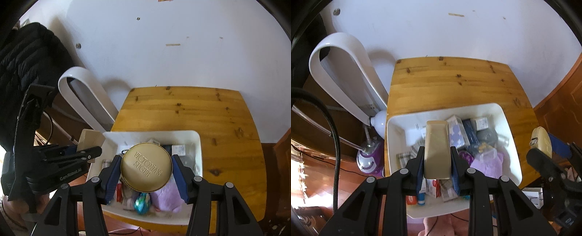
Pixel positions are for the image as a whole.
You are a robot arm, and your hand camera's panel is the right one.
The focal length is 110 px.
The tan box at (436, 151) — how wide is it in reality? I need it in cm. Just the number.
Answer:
2.3
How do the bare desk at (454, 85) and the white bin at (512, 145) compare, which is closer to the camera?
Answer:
white bin
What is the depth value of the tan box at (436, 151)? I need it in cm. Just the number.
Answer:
9.7
